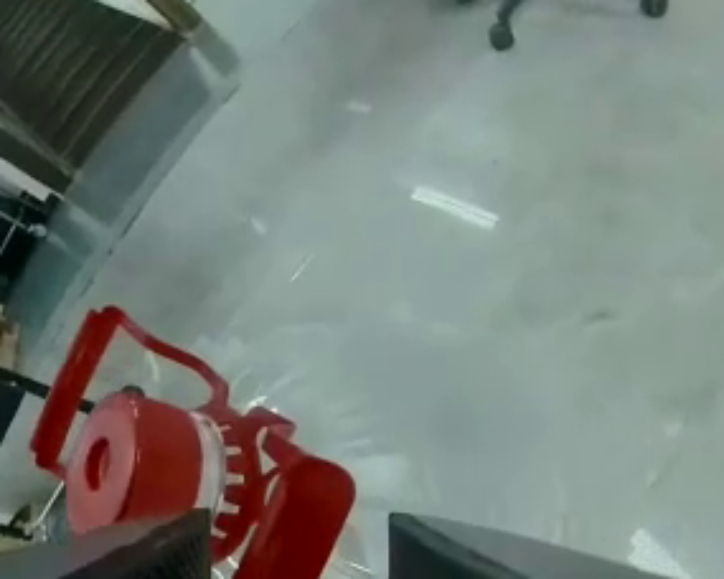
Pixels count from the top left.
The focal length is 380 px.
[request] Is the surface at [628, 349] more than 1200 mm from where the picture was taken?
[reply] no
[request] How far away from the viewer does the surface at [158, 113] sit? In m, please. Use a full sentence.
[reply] Looking through the camera, the surface at [158, 113] is about 1.457 m away.
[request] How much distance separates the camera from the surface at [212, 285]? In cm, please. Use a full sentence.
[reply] The distance from the camera to the surface at [212, 285] is 107.2 cm.
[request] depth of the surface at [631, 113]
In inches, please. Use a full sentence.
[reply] The depth of the surface at [631, 113] is 25.8 in.
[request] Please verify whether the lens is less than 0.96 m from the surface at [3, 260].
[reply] no
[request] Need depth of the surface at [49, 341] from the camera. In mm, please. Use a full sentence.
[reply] The distance between the lens and the surface at [49, 341] is 917 mm.
